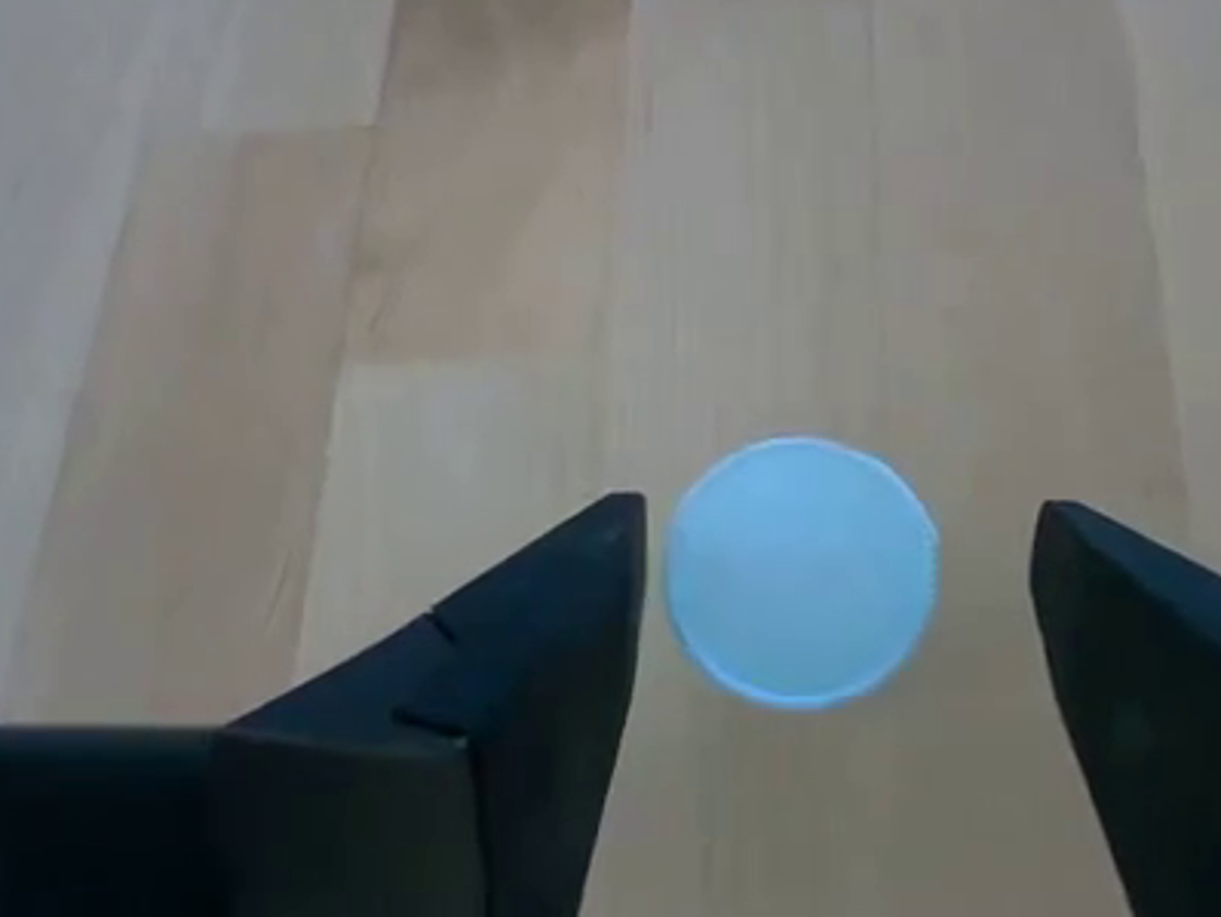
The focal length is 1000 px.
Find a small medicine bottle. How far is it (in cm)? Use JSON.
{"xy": [802, 575], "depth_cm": 9.3}
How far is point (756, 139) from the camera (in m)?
0.183
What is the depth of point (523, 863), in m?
0.064
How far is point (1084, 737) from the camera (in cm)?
9.2
